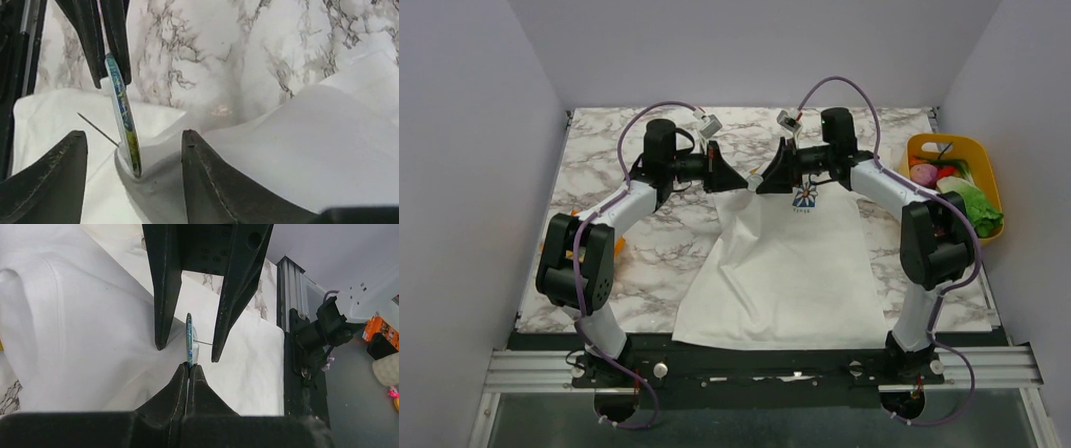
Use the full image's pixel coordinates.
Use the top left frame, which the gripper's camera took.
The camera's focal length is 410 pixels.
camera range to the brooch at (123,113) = 130 millimetres
